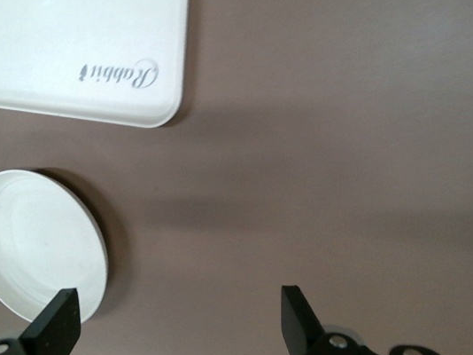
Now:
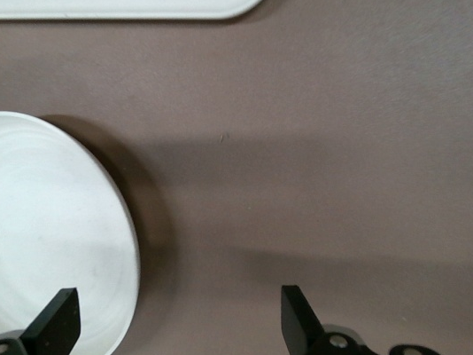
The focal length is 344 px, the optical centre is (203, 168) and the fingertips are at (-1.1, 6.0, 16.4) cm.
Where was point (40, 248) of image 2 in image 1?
[45, 250]
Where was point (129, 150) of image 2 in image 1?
[100, 193]
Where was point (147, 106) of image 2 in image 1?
[110, 168]
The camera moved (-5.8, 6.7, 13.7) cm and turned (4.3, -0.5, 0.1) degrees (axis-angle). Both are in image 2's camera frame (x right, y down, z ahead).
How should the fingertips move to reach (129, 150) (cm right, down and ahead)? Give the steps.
In image 1: (100, 193)
Lens distortion: small
Without the rotation = (100, 193) rotated by (-4.3, 0.5, -0.1) degrees = (102, 219)
Parallax in y = 219 − 150 = 69 px
Pixels from centre = 219 − 168 = 51 px
Depth = (focal length × move down − pixels from centre × move ahead) / parallax = (344 × 6.7 − 51 × 13.7) / 69 = (2304.8 − 698.7) / 69 = 1606.1 / 69 = 23.3 cm
Right of the camera = (x − centre x) × depth / focal length = (129 − 203) × 23.3 / 344 = -5.0 cm
Down from the camera = (y − centre y) × depth / focal length = (150 − 168) × 23.3 / 344 = -1.2 cm
From the fingertips = (right, down, depth) − fingertips = (-5.0, -1.2, 23.3) − (-1.1, 6.0, 16.4) = (-3.9, -7.2, 6.9) cm
Between the fingers? no
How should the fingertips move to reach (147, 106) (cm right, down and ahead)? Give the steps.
In image 1: (110, 168)
Lens distortion: small
Without the rotation = (110, 168) rotated by (-4.3, 0.5, -0.1) degrees = (113, 194)
Parallax in y = 194 − 106 = 88 px
Pixels from centre = 194 − 168 = 26 px
Depth = (focal length × move down − pixels from centre × move ahead) / parallax = (344 × 6.7 − 26 × 13.7) / 88 = (2304.8 − 356.2) / 88 = 1948.6 / 88 = 22.1 cm
Right of the camera = (x − centre x) × depth / focal length = (147 − 203) × 22.1 / 344 = -3.6 cm
Down from the camera = (y − centre y) × depth / focal length = (106 − 168) × 22.1 / 344 = -4.0 cm
From the fingertips = (right, down, depth) − fingertips = (-3.6, -4.0, 22.1) − (-1.1, 6.0, 16.4) = (-2.5, -10.0, 5.7) cm
Between the fingers? no
